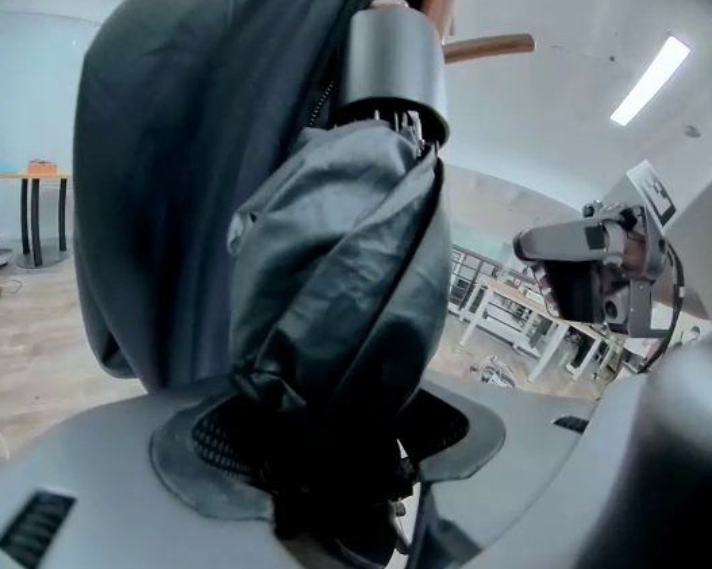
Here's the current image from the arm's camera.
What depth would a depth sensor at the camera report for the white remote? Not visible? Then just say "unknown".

unknown

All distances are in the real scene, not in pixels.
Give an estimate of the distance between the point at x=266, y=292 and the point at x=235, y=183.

Roughly 3.5 inches

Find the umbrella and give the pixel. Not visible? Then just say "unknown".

x=328, y=281

